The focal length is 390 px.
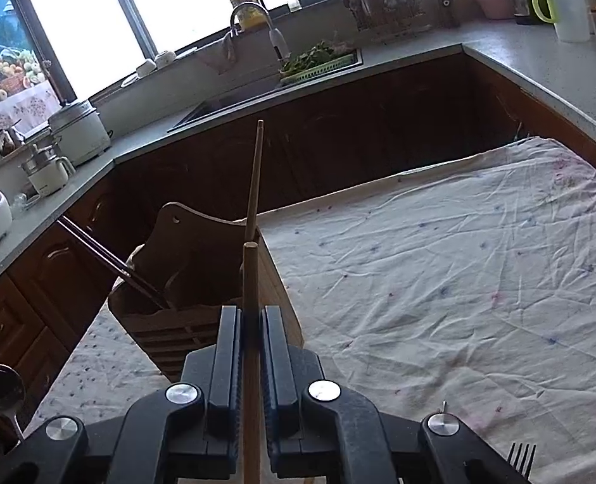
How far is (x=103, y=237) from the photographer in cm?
137.6

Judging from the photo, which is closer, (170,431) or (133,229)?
(170,431)

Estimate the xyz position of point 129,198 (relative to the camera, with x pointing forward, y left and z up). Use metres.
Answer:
(1.551, 0.717, 0.183)

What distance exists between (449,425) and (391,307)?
0.339m

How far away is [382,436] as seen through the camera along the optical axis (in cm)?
6.6

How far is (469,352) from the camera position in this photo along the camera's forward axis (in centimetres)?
31.6

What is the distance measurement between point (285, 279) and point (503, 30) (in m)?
1.187

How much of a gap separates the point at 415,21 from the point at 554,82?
98.1 cm

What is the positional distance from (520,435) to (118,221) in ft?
5.068

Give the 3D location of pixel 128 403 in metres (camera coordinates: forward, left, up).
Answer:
(0.392, 0.188, -0.191)

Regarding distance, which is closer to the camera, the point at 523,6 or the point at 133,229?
the point at 523,6

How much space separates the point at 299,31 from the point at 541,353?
1.660 meters

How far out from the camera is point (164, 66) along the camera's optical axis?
177.2cm

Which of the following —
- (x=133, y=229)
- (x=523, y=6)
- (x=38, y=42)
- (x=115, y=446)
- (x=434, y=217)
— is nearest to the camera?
(x=115, y=446)

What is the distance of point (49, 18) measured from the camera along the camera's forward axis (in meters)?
1.780

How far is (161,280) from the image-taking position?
37.5 cm

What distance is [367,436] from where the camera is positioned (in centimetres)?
6.6

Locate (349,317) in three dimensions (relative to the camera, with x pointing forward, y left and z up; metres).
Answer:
(0.408, -0.055, -0.080)

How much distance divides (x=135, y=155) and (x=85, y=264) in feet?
1.615

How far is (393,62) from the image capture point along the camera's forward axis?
1137 mm

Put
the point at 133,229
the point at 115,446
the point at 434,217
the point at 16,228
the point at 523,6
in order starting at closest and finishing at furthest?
1. the point at 115,446
2. the point at 434,217
3. the point at 523,6
4. the point at 16,228
5. the point at 133,229

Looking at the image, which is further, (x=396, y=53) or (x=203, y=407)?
(x=396, y=53)

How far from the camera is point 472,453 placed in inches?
2.34
